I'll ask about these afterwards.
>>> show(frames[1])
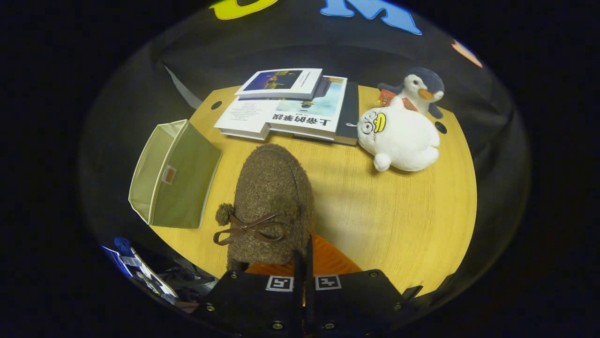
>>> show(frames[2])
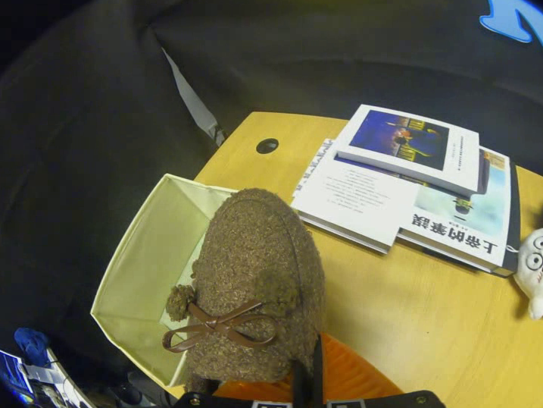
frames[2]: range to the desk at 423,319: 27 cm
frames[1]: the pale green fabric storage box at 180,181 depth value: 27 cm
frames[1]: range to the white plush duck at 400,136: 24 cm
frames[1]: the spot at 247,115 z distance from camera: 35 cm
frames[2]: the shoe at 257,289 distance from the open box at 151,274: 35 cm
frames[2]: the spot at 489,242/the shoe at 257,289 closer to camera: the shoe at 257,289
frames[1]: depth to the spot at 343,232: 29 cm
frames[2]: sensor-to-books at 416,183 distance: 33 cm
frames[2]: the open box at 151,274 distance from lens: 38 cm
